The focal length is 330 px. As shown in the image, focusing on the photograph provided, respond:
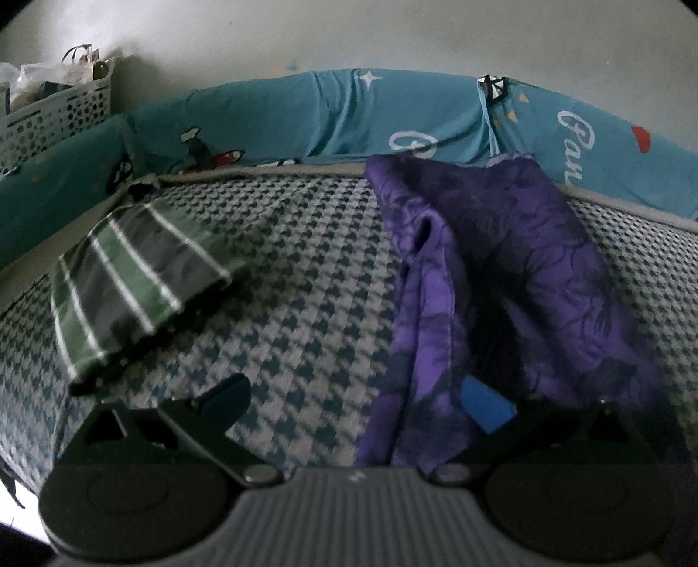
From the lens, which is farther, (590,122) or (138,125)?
(138,125)

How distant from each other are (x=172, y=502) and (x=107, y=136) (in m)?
0.684

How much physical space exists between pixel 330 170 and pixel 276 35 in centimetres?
32.7

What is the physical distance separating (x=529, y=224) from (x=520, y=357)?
0.483ft

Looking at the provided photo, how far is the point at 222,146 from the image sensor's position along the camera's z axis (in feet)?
1.634

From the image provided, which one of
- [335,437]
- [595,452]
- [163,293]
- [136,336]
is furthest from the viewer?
[163,293]

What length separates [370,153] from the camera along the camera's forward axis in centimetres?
48.3

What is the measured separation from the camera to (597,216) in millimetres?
383

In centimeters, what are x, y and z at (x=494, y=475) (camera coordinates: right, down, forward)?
(2.9, 3.7, 5.7)

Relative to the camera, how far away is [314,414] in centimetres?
18.6

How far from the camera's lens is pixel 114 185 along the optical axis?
472mm

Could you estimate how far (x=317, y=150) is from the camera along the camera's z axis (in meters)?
0.491

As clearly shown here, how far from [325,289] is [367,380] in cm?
10.0

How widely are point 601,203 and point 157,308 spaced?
0.626 meters

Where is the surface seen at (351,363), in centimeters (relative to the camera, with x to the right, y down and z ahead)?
(-0.3, 4.2, 21.7)

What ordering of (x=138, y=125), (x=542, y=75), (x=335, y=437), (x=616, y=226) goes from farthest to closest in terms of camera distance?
(x=138, y=125), (x=542, y=75), (x=616, y=226), (x=335, y=437)

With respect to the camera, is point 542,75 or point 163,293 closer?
point 163,293

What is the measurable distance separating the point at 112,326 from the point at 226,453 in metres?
0.211

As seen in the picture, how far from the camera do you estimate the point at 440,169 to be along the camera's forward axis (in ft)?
1.165

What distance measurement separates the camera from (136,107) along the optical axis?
529mm

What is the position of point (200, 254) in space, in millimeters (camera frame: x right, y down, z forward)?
(-135, -40, 258)

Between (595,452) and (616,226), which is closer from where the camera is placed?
(595,452)

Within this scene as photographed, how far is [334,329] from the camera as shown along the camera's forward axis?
24.3 centimetres
